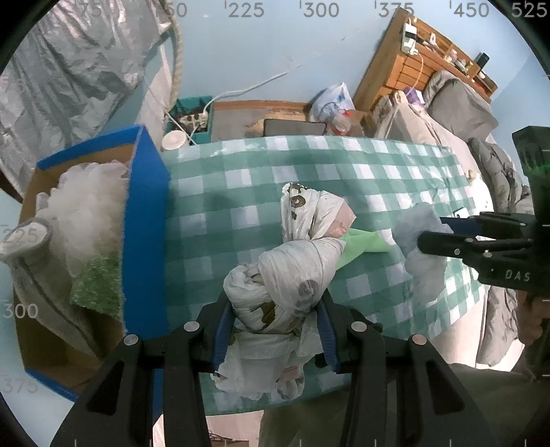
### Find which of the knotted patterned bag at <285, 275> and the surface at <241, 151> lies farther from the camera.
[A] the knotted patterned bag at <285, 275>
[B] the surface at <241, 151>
[B] the surface at <241, 151>

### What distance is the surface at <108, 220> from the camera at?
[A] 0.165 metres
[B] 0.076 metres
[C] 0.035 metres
[A] 0.165 metres

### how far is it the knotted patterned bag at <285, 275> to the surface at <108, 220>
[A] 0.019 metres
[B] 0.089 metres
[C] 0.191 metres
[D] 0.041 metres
[C] 0.191 metres

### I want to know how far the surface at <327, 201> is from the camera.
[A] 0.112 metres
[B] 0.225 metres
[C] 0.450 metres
[A] 0.112 metres

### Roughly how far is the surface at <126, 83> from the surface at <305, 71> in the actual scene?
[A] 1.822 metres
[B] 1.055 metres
[B] 1.055 metres

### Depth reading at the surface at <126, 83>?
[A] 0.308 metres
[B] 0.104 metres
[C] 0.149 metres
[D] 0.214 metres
[A] 0.308 metres

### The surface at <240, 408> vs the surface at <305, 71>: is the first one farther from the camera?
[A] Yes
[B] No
[B] No

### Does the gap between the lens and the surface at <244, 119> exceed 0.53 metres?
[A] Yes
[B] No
[A] Yes

